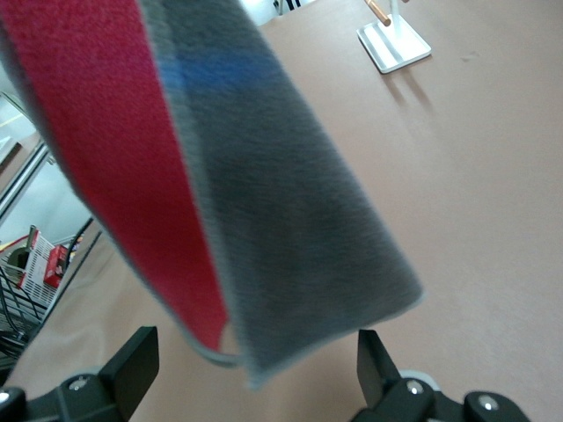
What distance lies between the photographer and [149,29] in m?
0.097

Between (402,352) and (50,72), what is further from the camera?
(402,352)

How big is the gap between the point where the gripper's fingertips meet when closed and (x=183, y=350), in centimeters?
36.6

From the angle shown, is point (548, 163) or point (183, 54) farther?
point (548, 163)

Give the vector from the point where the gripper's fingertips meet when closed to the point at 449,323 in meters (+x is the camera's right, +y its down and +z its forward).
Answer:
(0.189, 0.061, 0.200)

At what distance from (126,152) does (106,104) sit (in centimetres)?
2.0

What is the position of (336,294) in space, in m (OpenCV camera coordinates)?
(0.022, 0.035, 0.144)

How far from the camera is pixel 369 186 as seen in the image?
1.746ft

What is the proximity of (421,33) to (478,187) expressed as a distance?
46.6 cm

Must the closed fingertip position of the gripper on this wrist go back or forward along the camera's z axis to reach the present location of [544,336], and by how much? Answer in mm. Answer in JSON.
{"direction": "forward", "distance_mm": 160}

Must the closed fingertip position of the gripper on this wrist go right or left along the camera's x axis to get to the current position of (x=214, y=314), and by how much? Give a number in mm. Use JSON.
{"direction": "left", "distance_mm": 24}

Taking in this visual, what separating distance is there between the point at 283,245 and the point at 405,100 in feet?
1.925

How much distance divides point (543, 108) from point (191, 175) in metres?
0.579

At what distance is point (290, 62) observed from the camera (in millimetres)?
910

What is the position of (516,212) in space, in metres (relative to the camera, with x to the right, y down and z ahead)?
(0.286, 0.000, 0.414)

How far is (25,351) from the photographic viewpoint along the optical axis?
615mm

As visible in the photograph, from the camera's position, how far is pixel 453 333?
0.356 m

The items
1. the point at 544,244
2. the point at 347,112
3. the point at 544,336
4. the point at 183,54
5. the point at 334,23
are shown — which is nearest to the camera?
the point at 183,54

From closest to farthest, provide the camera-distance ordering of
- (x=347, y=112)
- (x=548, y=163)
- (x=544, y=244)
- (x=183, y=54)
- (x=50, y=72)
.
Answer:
(x=183, y=54)
(x=50, y=72)
(x=544, y=244)
(x=548, y=163)
(x=347, y=112)

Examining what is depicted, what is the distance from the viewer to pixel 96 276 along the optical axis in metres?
0.669

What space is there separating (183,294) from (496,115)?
55.2 centimetres

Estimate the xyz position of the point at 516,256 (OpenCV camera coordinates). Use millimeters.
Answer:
(263, 50, 381)

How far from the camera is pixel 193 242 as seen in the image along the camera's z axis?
16.2 centimetres

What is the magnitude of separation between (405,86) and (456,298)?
1.437 feet

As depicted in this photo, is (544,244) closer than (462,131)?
Yes

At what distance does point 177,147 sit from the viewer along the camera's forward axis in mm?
148

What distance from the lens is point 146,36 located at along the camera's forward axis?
113 mm
